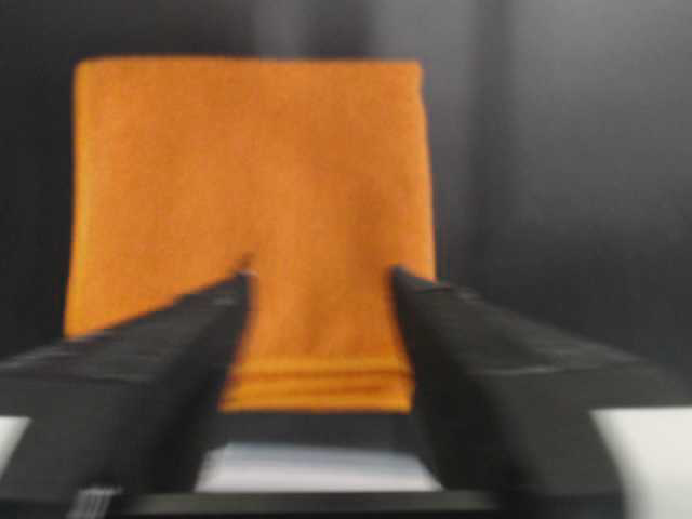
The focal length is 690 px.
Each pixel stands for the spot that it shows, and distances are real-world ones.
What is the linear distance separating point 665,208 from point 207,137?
0.693 feet

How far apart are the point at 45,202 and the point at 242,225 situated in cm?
9.0

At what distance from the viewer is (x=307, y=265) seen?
29.3cm

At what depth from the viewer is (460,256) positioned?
30.9 centimetres

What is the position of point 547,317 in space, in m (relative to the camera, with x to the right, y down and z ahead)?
(0.097, 0.028, 0.310)

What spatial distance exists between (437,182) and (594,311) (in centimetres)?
9.2

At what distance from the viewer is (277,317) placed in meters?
0.290

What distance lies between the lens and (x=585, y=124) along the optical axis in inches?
12.60

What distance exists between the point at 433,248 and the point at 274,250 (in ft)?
0.234

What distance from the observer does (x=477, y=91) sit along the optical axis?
12.54 inches

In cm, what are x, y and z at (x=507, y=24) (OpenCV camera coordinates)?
(8.2, -10.9, 32.4)

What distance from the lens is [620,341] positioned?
0.311 m

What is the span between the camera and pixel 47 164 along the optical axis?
1.007 ft

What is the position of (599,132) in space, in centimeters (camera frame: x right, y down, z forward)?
(12.4, -5.7, 32.0)

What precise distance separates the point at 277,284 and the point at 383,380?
60mm

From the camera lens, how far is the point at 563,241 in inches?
12.33

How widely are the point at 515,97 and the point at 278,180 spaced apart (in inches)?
4.65

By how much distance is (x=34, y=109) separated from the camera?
1.020 ft
